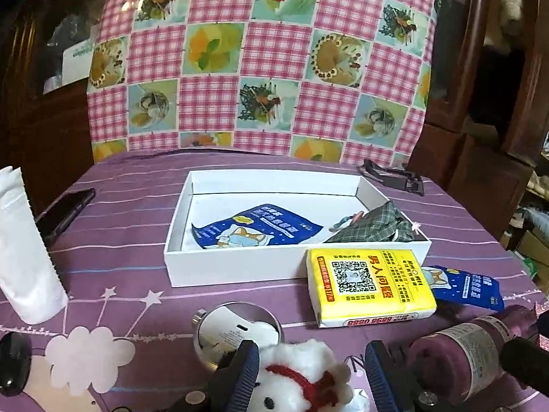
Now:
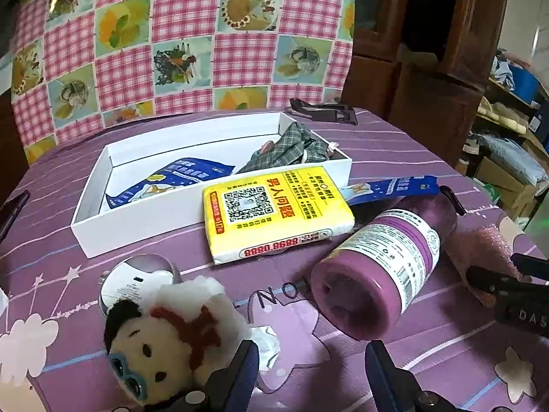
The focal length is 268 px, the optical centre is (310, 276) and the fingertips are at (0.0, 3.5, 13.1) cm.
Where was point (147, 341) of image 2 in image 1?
[270, 395]
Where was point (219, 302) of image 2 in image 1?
[342, 370]
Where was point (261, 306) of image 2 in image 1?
[354, 370]
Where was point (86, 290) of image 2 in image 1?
[171, 320]
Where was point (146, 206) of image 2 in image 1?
[247, 254]
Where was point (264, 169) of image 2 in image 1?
[361, 242]
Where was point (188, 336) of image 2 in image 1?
[310, 395]
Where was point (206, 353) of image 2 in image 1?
[320, 410]
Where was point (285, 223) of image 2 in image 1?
[385, 303]
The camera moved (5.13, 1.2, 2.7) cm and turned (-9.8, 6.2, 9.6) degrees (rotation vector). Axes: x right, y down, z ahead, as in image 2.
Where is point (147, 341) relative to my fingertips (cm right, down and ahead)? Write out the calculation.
Same point in image 1: (270, 395)
Lens distortion: too large to triangulate
Estimated depth ≈ 10.7 cm
Right of the camera ≈ -7.7 cm
Down from the camera ≈ 3.0 cm
Offset = (right, down, depth) − fingertips = (-7.7, 3.0, 10.7) − (0.0, 3.5, 13.1) = (-7.7, -0.5, -2.4) cm
Between the fingers? no
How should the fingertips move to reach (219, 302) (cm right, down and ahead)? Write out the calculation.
Same point in image 1: (342, 370)
Lens distortion: small
Without the rotation = (342, 370) rotated by (9.8, -6.2, -9.6) degrees = (323, 317)
Disparity in x = 323 − 219 = 104 px
Pixels from centre = 323 − 310 = 13 px
Depth = (focal length × move right − pixels from centre × move ahead) / disparity = (268 × 5.13 − 13 × 2.7) / 104 = (1374.84 − 35.1) / 104 = 1339.74 / 104 = 12.9 cm
Right of the camera ≈ -4.5 cm
Down from the camera ≈ 1.3 cm
Offset = (right, down, depth) − fingertips = (-4.5, 1.3, 12.9) − (0.0, 3.5, 13.1) = (-4.5, -2.2, -0.2) cm
Between the fingers? no
